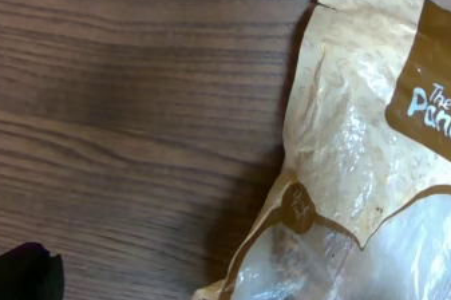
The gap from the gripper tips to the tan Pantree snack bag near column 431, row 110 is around 4.6 inches.
